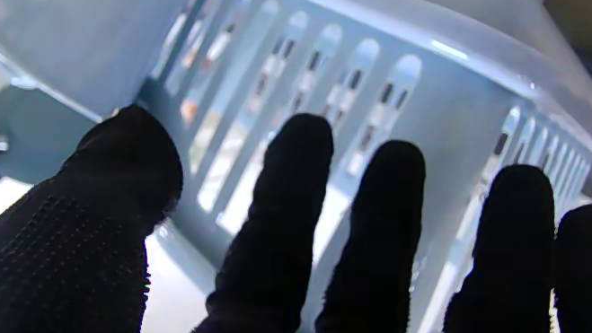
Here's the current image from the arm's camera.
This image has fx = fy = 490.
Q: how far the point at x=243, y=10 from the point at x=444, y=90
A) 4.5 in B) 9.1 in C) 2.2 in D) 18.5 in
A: A)
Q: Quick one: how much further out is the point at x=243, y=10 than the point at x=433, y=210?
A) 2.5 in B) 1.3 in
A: A)
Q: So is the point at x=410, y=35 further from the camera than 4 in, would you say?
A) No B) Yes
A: B)
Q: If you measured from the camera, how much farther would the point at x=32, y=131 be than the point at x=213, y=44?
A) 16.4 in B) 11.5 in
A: B)
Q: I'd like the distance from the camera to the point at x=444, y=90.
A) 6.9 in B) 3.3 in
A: A)
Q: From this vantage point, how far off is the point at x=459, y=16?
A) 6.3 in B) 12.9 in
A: A)
